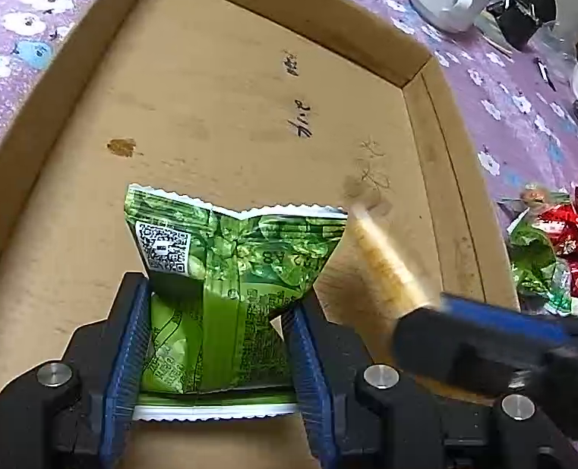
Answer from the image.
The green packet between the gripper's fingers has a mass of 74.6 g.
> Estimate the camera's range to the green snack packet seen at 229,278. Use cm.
10.0
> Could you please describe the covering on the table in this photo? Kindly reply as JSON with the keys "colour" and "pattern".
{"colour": "purple", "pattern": "floral"}
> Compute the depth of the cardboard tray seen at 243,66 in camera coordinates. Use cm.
24.2
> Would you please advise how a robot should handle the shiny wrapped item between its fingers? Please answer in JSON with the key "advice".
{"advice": "Grip it gently by the sides and avoid squeezing hard, so the wrapper doesn't tear and the contents aren't crushed."}
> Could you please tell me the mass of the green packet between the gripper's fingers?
The green packet has a mass of 74.6 g.
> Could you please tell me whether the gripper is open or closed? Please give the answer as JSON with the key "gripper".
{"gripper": "open, with its fingers apart on either side of a packet"}
